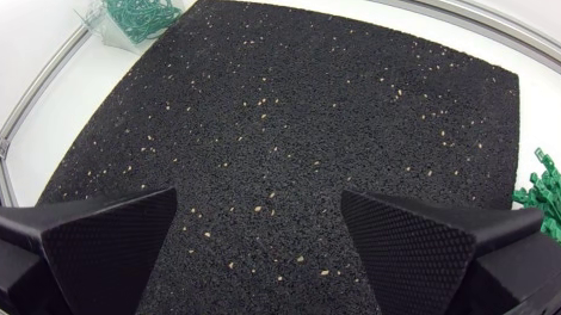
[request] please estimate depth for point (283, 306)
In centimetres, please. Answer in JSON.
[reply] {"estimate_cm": 22.4}
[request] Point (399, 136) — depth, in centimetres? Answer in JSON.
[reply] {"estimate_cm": 27.1}
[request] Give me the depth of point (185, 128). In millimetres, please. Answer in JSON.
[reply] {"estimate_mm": 332}
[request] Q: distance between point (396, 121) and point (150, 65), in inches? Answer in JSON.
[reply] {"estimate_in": 15.5}
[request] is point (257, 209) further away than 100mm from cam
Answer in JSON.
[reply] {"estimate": true}
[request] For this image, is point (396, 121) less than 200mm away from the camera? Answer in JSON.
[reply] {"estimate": false}
